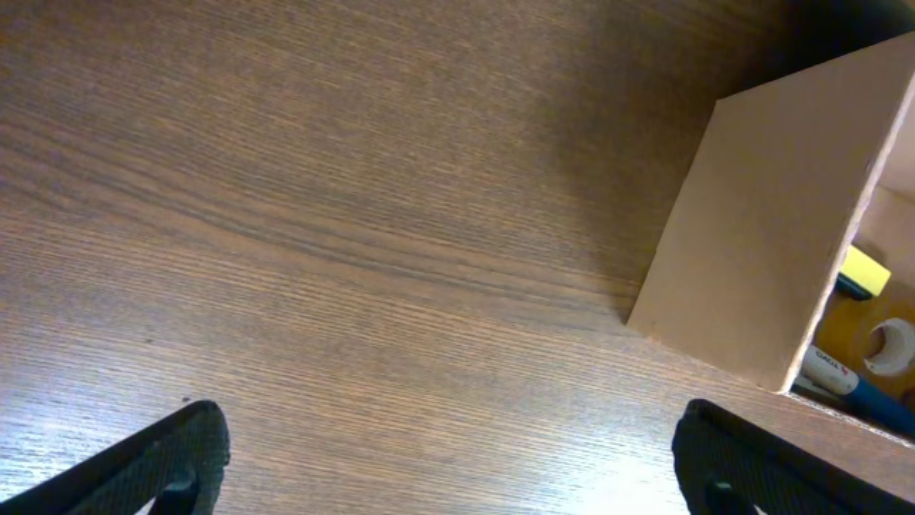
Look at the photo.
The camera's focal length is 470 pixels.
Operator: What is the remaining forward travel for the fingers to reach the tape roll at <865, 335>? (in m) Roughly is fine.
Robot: 0.15 meters
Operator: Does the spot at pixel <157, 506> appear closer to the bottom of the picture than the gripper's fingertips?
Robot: yes
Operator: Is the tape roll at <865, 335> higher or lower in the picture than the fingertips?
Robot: higher
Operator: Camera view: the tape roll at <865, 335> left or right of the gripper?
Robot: right
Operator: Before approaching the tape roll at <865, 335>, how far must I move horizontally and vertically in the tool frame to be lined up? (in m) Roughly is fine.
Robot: right: 0.24 meters / down: 0.09 meters
